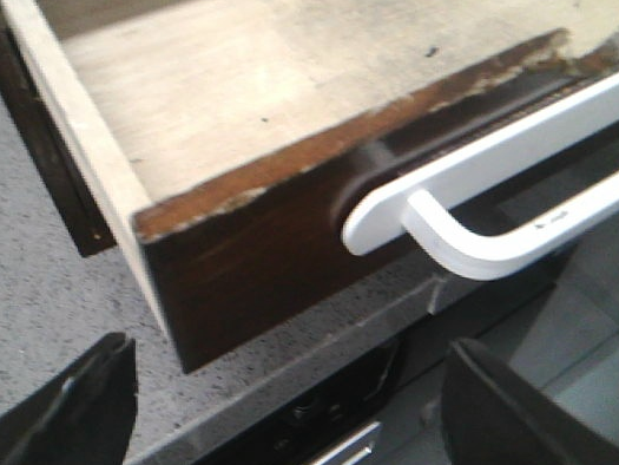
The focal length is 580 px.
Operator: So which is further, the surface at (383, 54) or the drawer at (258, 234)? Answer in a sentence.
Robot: I think the surface at (383, 54).
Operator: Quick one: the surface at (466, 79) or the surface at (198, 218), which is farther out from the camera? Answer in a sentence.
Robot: The surface at (466, 79) is the more distant one.
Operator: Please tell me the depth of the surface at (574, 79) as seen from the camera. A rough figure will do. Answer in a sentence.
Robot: That's 7 in.
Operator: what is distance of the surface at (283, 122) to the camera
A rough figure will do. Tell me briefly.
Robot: Close to 10 in.
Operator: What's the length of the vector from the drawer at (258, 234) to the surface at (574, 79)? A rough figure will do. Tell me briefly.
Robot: Best guess: 4 in.
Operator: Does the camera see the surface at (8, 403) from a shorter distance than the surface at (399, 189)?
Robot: nope
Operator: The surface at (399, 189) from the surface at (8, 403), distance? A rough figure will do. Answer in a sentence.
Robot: The distance is about 9 in.
